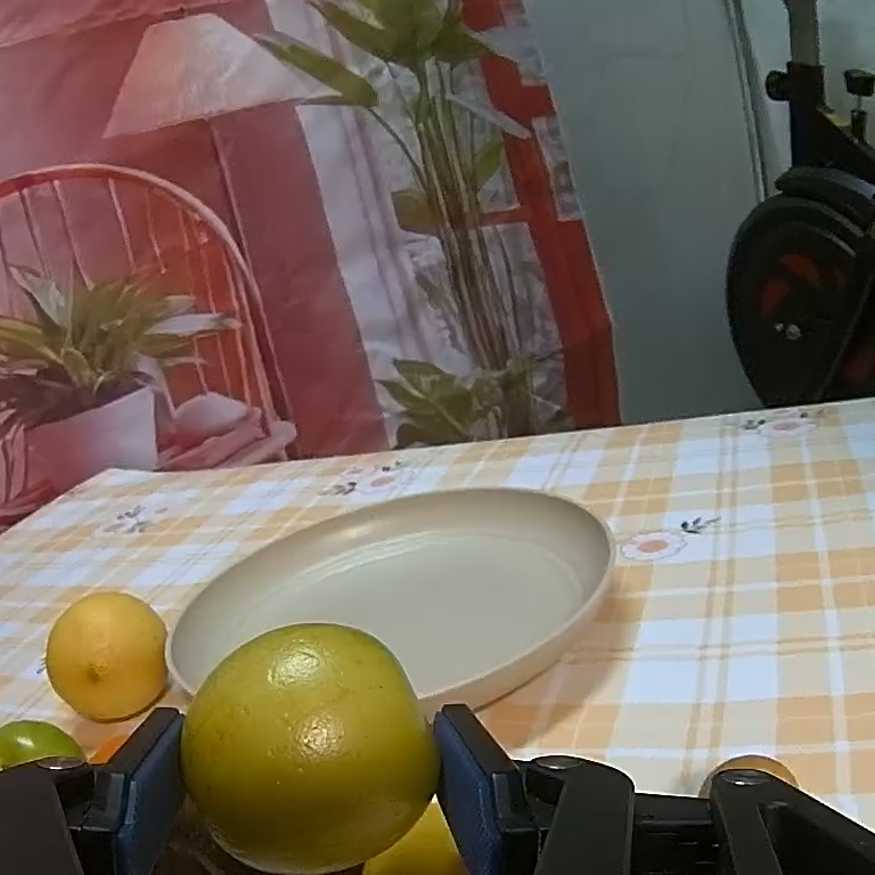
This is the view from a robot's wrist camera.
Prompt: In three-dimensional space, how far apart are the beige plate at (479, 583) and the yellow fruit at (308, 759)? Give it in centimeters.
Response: Approximately 27.3 centimeters.

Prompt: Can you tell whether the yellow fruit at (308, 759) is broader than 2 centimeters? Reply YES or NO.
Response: YES.

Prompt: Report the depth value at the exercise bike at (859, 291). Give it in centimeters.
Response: The exercise bike at (859, 291) sits about 108.2 centimeters away.

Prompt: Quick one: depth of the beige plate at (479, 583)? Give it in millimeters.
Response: It's roughly 383 millimeters from the lens.

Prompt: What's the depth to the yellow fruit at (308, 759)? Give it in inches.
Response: Somewhere near 4.7 inches.

